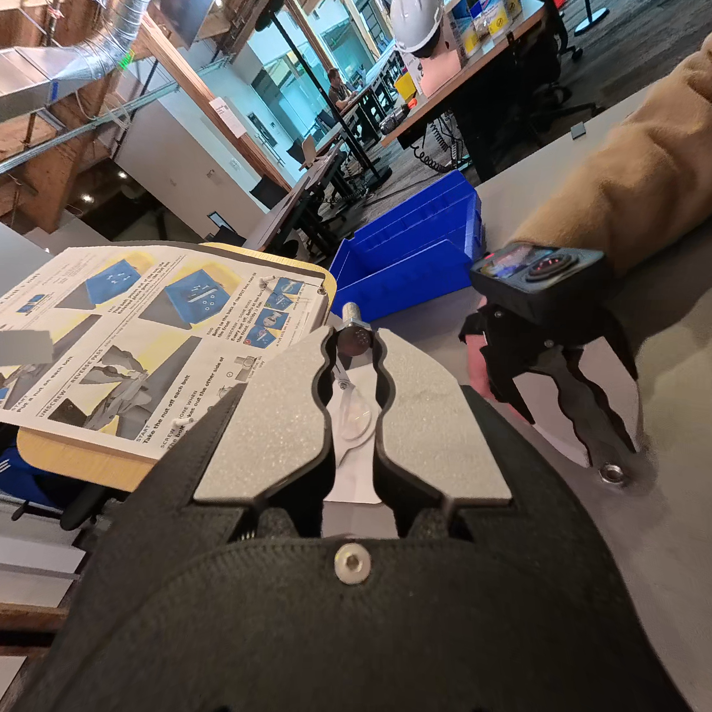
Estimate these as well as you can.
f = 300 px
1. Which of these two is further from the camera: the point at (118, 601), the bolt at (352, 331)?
The bolt at (352, 331)
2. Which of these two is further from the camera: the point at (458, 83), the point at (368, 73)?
The point at (368, 73)
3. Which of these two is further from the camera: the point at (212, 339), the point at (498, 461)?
The point at (212, 339)
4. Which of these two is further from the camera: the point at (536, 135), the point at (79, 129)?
The point at (79, 129)
